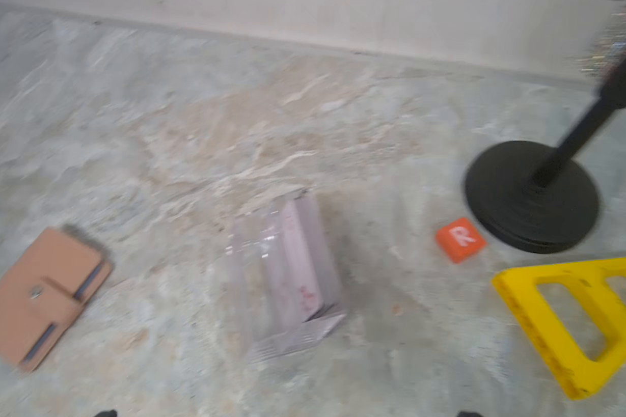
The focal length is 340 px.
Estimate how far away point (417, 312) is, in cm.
29.4
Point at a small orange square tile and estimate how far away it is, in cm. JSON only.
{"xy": [459, 239], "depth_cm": 30.6}
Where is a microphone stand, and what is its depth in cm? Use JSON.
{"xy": [532, 203], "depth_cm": 32.0}
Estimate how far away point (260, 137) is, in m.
0.402
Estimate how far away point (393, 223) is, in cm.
33.6
